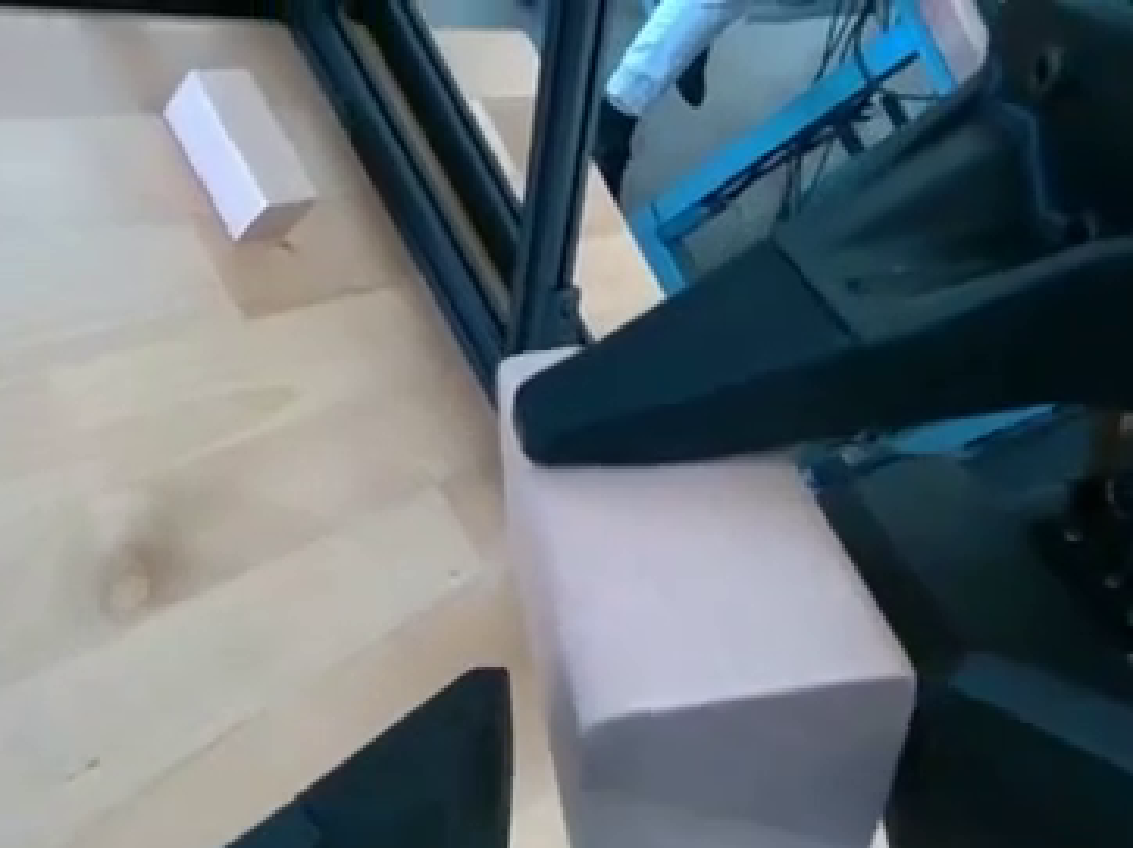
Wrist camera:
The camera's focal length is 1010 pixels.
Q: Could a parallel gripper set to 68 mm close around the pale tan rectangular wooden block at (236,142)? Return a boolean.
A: true
